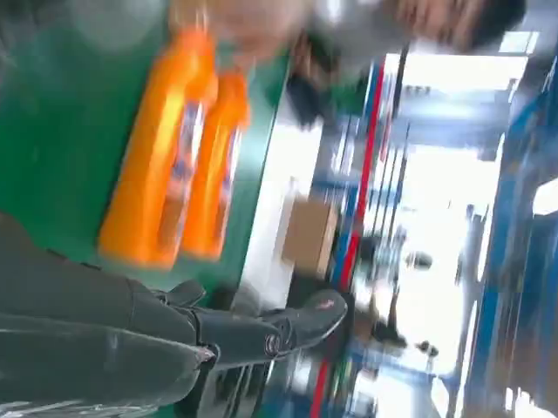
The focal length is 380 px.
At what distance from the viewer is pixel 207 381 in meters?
0.647

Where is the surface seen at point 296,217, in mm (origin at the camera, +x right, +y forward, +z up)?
(53, 1187, -26)

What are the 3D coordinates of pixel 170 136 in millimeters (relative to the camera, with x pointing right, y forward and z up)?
(-112, 380, 75)

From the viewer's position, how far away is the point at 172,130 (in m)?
0.381

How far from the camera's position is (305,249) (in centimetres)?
117.7

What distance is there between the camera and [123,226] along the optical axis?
359 mm

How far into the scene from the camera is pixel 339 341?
1.729 meters

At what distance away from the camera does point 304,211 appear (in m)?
1.182

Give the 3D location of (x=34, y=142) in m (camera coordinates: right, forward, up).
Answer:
(-0.202, 0.295, 0.055)

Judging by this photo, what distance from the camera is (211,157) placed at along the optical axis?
0.473 m

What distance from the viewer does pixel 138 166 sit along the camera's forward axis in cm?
36.8

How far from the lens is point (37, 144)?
29.9 centimetres
